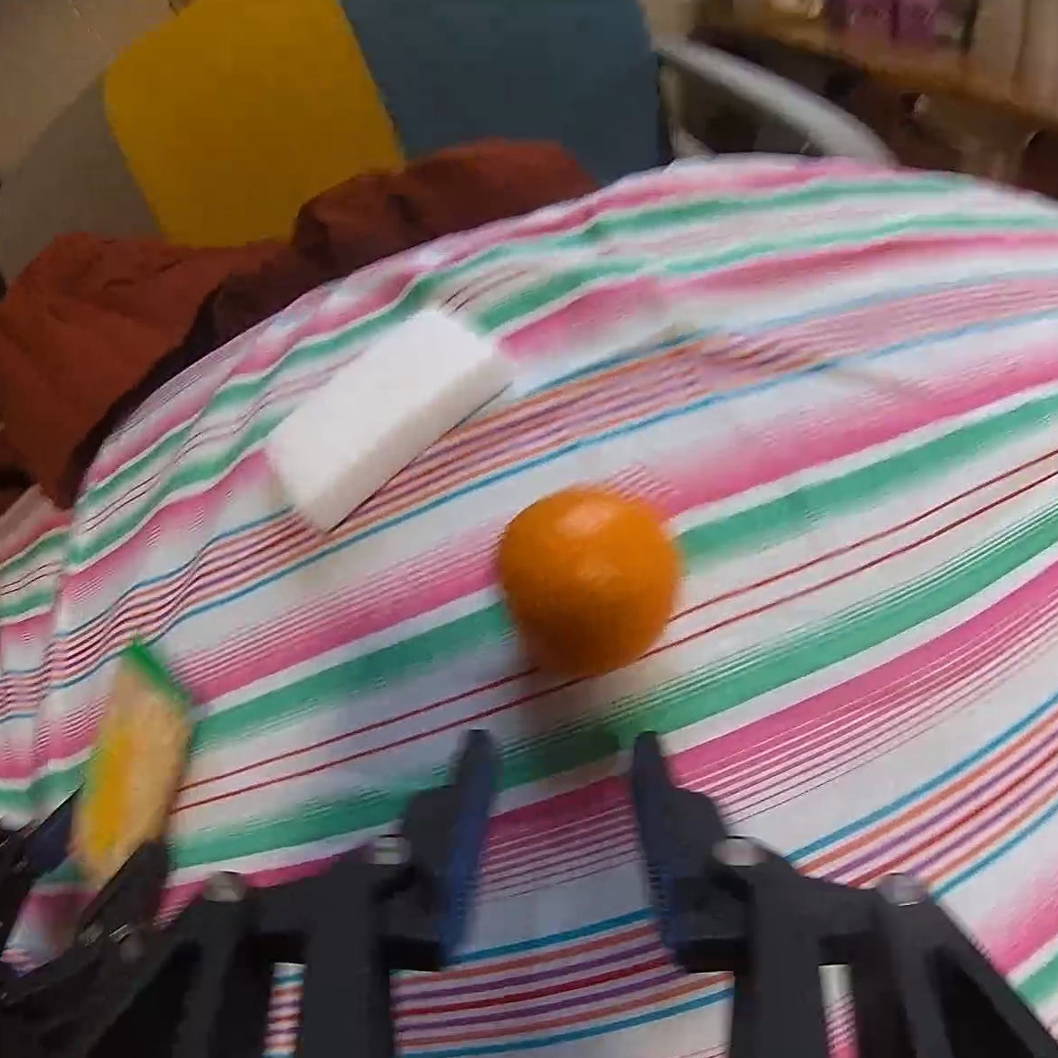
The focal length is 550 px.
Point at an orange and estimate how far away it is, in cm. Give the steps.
Location: (589, 592)
Opposite edges: (558, 491), (627, 665)
Span in the image = √((627 - 558)² + (665 - 491)²) = 187 px
Physical span ≈ 4.6 cm
Distance from the camera = focal length · physical span / span in the image = 550 · 4.6 / 187 = 13.5 cm
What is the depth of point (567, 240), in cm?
23.5
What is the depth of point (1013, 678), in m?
0.13
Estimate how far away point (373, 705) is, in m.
0.17
